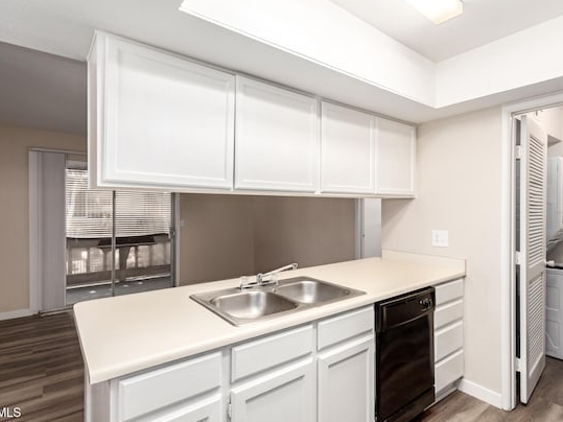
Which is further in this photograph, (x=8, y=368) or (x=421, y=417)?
(x=8, y=368)

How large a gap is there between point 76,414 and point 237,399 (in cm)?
160

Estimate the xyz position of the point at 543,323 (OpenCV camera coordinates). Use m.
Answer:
(2.15, 0.92, 2.63)

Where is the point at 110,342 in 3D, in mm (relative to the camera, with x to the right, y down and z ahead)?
(-611, 467, 1142)

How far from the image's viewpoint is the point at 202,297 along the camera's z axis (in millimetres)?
1691

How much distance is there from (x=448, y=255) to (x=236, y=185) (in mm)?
1778

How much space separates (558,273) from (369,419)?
237cm

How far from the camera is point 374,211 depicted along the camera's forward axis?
13.5 feet

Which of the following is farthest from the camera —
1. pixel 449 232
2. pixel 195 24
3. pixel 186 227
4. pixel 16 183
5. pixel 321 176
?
pixel 186 227

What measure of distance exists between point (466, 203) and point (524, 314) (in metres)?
0.85

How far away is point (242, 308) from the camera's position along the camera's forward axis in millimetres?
1829

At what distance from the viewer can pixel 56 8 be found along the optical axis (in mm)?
1165

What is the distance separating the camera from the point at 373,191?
233cm

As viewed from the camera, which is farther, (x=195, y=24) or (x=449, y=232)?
(x=449, y=232)

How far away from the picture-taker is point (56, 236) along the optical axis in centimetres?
423

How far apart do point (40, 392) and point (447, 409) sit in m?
2.90

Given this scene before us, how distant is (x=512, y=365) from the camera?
2170mm

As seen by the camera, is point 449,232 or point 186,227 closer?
point 449,232

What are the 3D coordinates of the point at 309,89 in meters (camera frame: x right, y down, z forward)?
(0.17, -0.73, 1.91)

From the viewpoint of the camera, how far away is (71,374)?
2.62m

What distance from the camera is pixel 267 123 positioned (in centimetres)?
177

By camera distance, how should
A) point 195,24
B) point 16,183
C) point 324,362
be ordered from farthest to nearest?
point 16,183, point 324,362, point 195,24

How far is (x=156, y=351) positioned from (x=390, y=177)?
2.01 meters
